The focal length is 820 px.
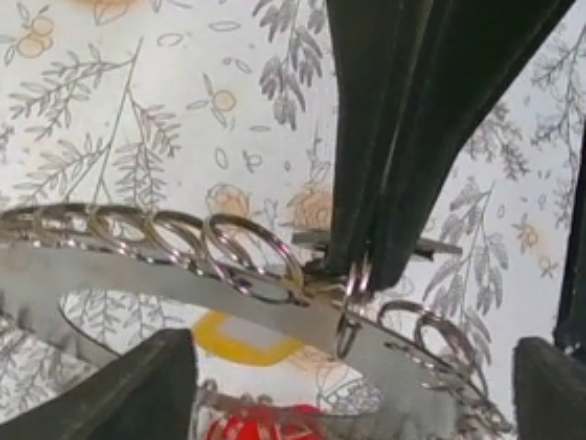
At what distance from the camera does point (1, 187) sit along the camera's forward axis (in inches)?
12.17

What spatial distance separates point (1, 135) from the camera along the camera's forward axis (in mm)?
315

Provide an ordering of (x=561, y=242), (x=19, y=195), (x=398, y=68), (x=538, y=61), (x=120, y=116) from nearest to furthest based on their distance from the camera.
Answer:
(x=398, y=68), (x=19, y=195), (x=120, y=116), (x=561, y=242), (x=538, y=61)

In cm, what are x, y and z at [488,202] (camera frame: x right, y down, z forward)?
(8.8, -0.8, 36.5)

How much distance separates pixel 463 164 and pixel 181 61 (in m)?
0.131

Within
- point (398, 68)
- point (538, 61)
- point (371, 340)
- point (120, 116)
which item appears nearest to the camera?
point (398, 68)

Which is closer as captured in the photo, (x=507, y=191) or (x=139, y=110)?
(x=139, y=110)

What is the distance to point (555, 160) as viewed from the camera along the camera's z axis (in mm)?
383

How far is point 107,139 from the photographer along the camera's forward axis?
32.6 centimetres

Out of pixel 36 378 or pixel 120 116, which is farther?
pixel 120 116

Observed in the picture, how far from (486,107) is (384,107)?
15 mm

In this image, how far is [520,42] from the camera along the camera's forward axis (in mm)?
107

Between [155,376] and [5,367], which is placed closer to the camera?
[155,376]

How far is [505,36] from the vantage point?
0.350ft

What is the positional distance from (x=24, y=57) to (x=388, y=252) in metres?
0.231

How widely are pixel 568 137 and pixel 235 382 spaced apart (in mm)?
203

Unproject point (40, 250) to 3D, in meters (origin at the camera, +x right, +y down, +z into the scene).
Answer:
(-0.051, 0.006, 0.170)

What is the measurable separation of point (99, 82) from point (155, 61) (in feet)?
0.082

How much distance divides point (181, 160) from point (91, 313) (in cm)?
7.0

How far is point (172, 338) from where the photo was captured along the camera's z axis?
0.142m

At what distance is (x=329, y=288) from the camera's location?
154 millimetres

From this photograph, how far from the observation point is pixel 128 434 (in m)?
0.112

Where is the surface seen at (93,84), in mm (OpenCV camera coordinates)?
(-78, -53, 331)
